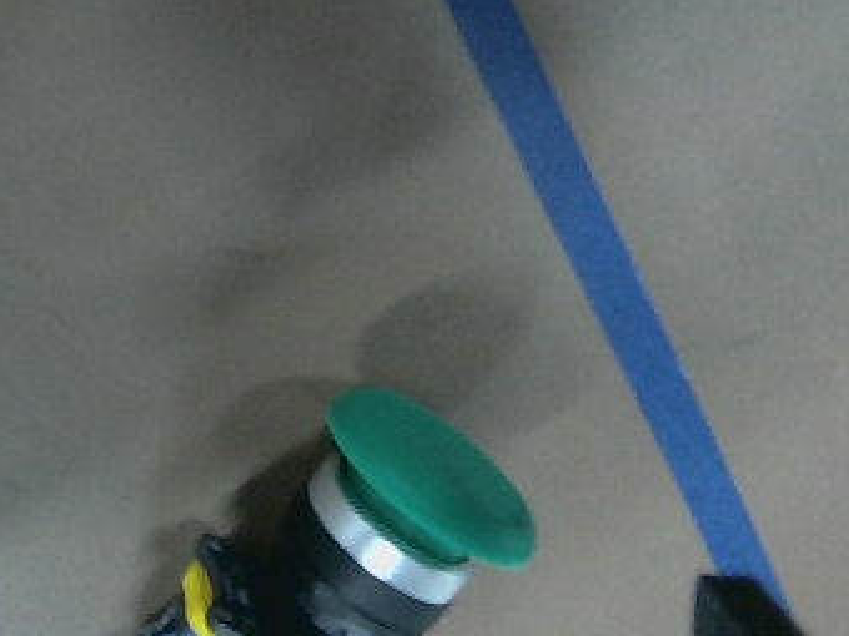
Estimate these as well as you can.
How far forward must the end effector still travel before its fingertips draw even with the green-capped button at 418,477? 1.1 cm
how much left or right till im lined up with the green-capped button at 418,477 right: 1.1 cm
